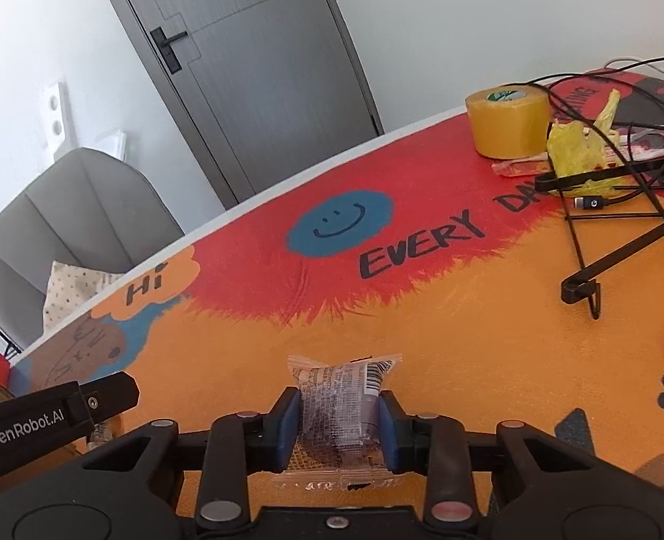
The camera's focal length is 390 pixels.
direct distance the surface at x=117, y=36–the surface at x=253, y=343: 172 cm
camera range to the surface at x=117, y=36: 129 cm
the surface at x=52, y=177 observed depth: 73 cm
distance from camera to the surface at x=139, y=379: 28 cm
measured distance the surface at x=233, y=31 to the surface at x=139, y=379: 165 cm
